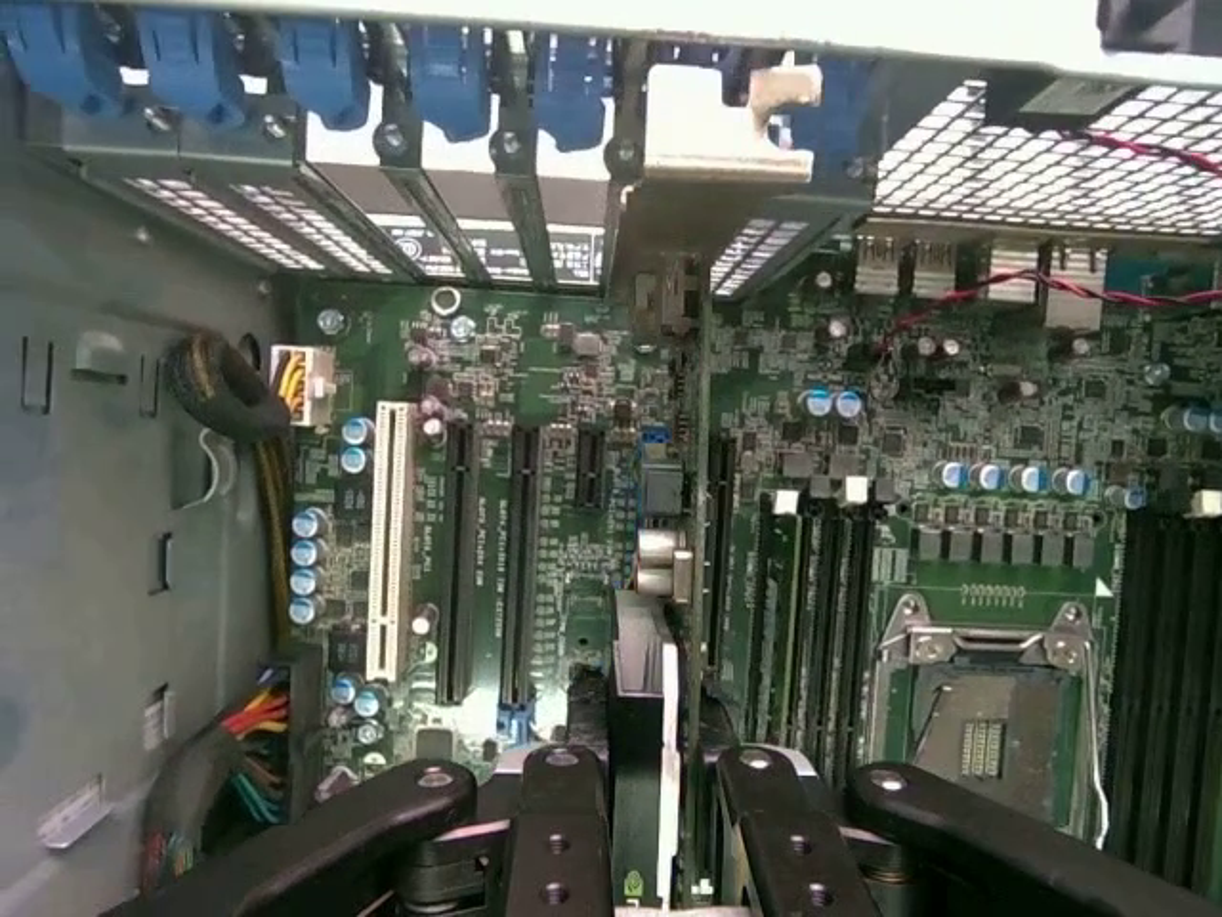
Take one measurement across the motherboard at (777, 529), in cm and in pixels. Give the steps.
Physical size ≈ 27.6 cm
Opposite edges: (294, 503), (1125, 549)
Apparent size = sqrt((1125 - 294)^2 + (549 - 503)^2) = 832 px
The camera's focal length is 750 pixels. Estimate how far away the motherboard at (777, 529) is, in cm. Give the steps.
Depth = focal length * physical size / apparent size = 750 * 27.6 / 832 = 24.9 cm
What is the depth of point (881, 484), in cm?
22.9
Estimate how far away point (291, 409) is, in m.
0.210
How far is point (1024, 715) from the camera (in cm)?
24.9
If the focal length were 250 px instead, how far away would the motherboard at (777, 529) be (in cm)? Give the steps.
Depth = focal length * physical size / apparent size = 250 * 27.6 / 832 = 8.3 cm
